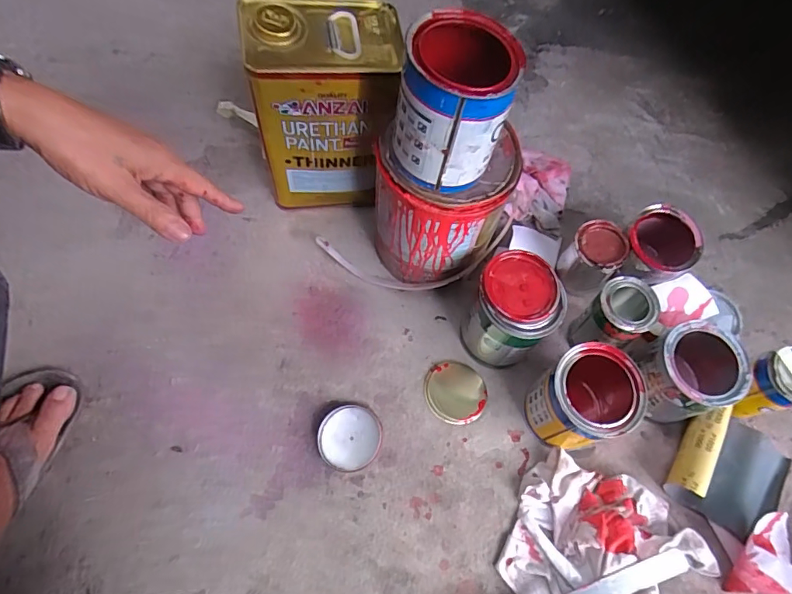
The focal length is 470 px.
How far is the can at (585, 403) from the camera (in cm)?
58.3
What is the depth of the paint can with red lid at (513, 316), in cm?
61.0
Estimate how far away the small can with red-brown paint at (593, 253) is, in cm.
67.4
